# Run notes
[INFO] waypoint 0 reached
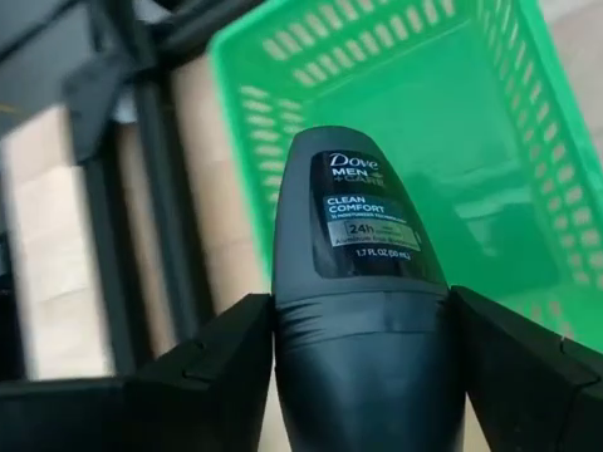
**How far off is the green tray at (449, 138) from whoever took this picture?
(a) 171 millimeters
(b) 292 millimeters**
a

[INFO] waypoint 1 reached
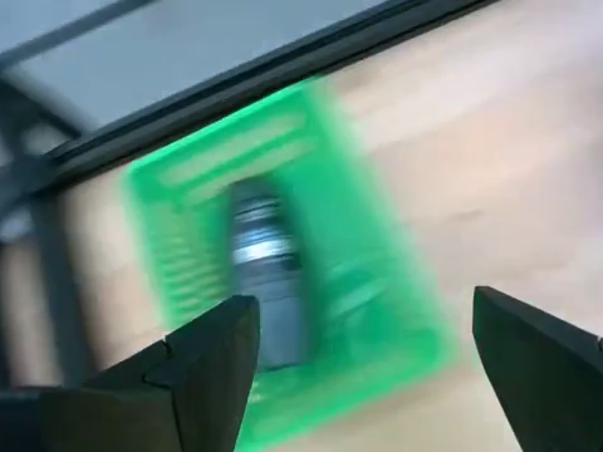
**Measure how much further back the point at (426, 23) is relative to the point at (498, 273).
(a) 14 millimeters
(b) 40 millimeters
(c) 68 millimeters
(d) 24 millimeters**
b

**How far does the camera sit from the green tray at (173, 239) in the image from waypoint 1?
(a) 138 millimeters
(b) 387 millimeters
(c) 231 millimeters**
c

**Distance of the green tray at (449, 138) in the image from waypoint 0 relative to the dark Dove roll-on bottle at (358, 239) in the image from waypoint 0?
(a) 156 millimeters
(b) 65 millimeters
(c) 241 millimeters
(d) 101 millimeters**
d

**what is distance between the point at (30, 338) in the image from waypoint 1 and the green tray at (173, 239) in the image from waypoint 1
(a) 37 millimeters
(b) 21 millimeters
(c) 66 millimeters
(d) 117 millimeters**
d

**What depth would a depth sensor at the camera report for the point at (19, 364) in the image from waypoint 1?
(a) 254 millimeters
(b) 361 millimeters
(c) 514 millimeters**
a

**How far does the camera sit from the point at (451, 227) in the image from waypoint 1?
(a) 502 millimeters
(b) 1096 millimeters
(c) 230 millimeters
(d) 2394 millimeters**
c

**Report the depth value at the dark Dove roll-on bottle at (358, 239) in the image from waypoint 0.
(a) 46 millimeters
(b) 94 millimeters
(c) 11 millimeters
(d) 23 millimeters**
b

